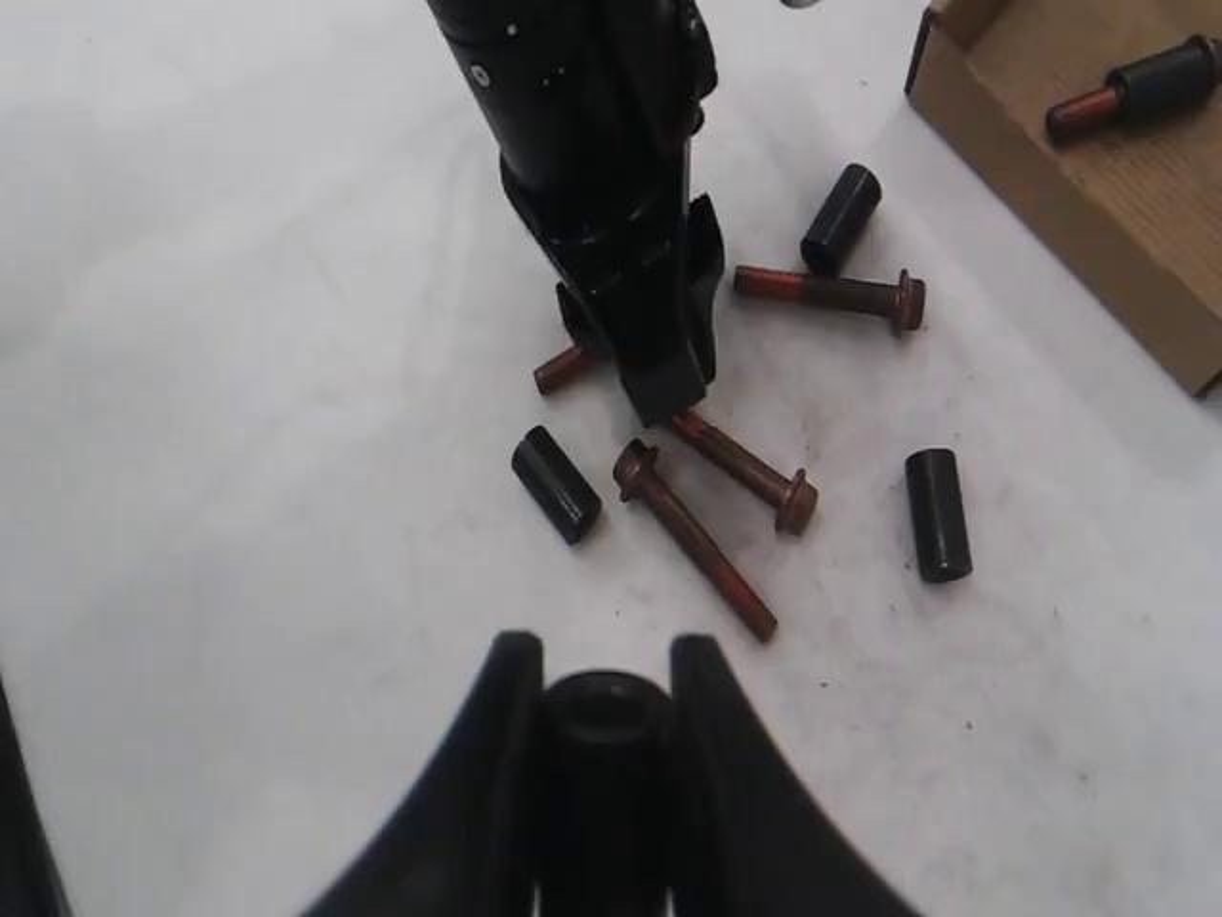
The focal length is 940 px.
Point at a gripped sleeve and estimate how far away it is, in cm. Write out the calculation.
Location: (602, 767)
Edges: (541, 792), (671, 795)
Size in the image = √((671 − 541)² + (795 − 792)²) = 130 px
Actual size ≈ 1.4 cm
Distance from the camera = focal length × actual size / size in the image = 940 × 1.4 / 130 = 10.1 cm
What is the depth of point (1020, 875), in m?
0.26
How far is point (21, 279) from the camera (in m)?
0.37
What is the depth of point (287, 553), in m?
0.32
